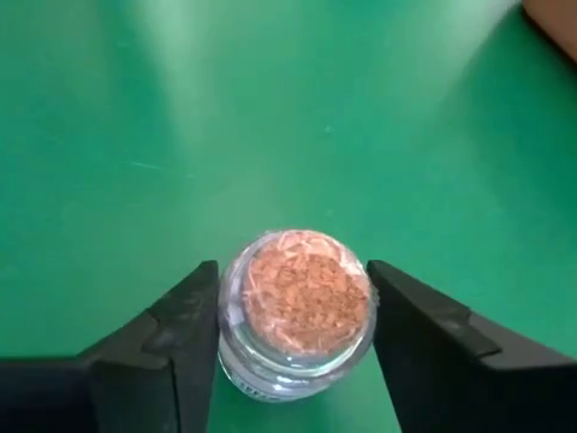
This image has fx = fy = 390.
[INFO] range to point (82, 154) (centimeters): 16.5
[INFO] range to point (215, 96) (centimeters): 19.4
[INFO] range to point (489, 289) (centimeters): 16.8
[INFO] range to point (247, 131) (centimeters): 18.6
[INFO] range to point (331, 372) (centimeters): 9.1
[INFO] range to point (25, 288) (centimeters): 13.5
